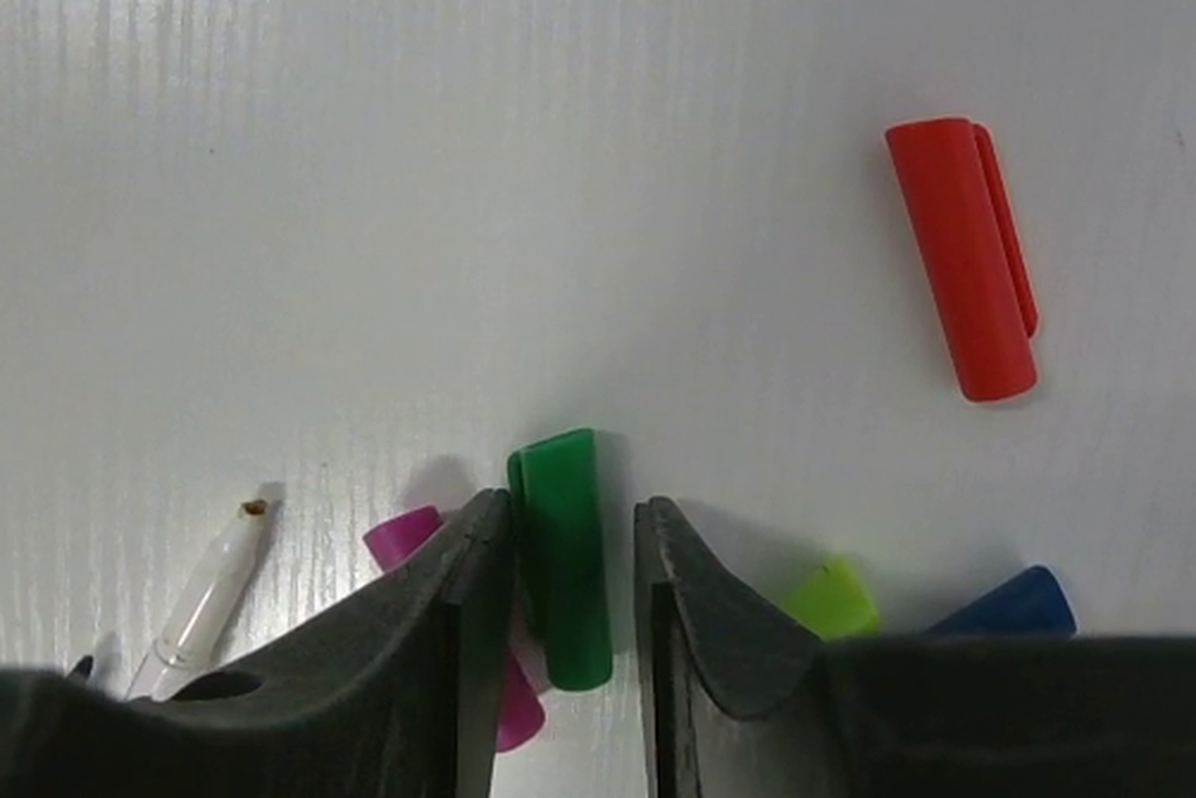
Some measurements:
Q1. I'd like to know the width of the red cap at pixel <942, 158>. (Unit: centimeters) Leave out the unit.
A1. 1.4

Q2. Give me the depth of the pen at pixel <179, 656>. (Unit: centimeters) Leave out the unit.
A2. 15.5

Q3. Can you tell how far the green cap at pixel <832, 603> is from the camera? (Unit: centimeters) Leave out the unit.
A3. 14.3

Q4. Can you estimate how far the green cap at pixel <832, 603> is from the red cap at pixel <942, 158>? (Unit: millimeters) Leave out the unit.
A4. 67

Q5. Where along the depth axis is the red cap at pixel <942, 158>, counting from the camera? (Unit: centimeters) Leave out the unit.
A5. 12.9

